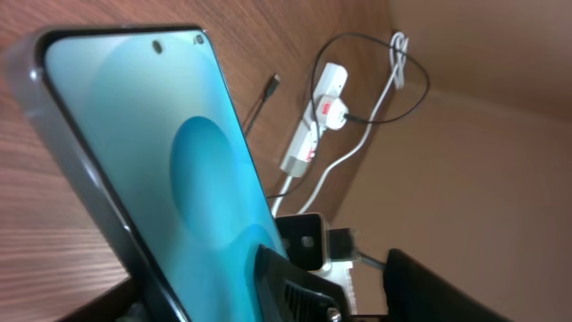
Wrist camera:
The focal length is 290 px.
Hit the phone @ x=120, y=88 from its right side, as seen in the image: would it move toward the picture's middle? no
Leave the rightmost of the two items and take the other. Which one gets taken, the phone or the white adapter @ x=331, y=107? the phone
A gripper starting at the camera moves straight at a fixed speed. Which of the phone or the white adapter takes less time to reach? the phone
